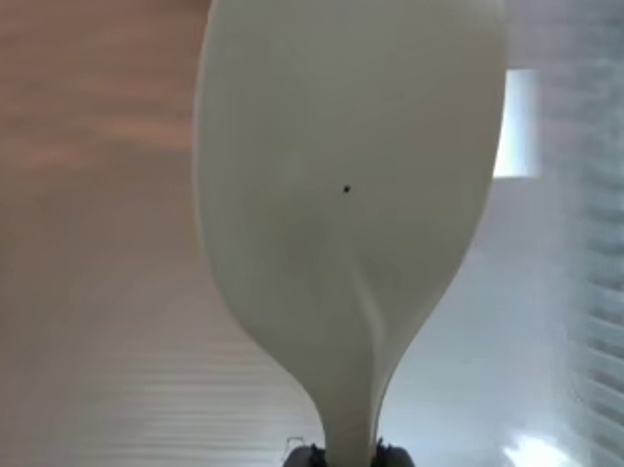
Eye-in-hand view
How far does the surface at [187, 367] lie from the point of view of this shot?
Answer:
27.2 cm.
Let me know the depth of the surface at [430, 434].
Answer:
27.9 cm.
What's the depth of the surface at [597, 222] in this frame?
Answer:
27.7 cm.
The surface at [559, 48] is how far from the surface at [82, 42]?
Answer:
19.8 cm.
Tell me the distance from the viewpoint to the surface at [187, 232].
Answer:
26.9 cm.
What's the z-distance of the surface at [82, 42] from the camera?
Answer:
26.3 cm.
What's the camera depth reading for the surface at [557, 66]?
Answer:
27.4 cm.
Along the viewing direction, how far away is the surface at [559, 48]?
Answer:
27.3 cm.
